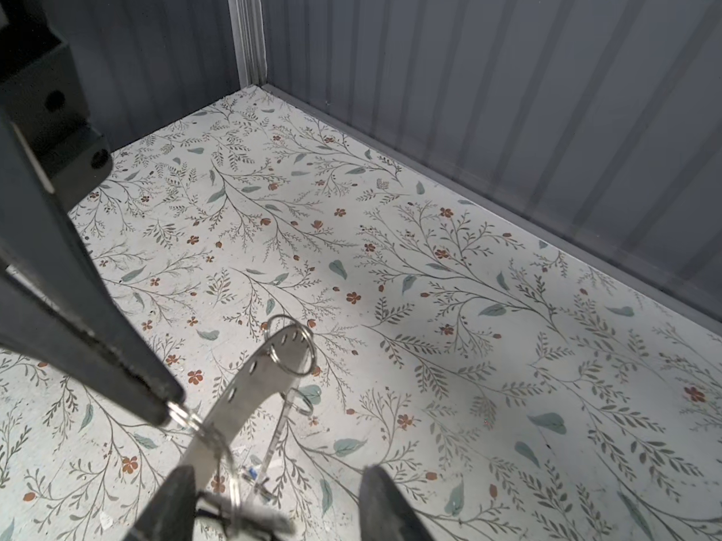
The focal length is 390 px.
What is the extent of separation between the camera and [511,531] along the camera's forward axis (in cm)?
34.7

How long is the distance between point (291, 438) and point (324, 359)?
84mm

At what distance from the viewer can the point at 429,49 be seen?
56.5 centimetres

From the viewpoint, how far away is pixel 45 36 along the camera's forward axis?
8.9 cm

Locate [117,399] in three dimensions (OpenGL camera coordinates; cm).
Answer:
(-5.1, -2.5, -7.2)

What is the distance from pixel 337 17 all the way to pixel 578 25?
349 mm

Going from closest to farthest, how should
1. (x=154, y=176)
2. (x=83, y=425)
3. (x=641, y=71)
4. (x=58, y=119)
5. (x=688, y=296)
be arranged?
1. (x=58, y=119)
2. (x=83, y=425)
3. (x=641, y=71)
4. (x=688, y=296)
5. (x=154, y=176)

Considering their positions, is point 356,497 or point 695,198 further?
point 695,198

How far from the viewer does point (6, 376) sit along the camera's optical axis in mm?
359

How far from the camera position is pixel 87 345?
6.9cm

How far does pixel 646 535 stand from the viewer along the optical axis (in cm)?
36.1

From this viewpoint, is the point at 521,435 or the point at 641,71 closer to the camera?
the point at 521,435

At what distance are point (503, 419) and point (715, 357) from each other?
0.23 metres

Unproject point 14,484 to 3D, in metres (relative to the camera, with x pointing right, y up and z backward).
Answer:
(-0.321, -0.189, -0.302)

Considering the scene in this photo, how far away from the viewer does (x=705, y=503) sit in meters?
0.38

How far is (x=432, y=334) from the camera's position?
0.45 m

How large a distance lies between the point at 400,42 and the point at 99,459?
0.62 m

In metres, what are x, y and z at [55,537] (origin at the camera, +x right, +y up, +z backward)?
(-0.260, -0.216, -0.286)

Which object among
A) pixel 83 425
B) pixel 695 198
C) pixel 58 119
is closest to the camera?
pixel 58 119

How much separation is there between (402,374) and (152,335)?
28.3 centimetres

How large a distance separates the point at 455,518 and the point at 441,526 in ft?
0.04

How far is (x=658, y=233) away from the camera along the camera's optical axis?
51.7cm

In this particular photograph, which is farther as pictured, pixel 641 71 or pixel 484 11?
pixel 484 11
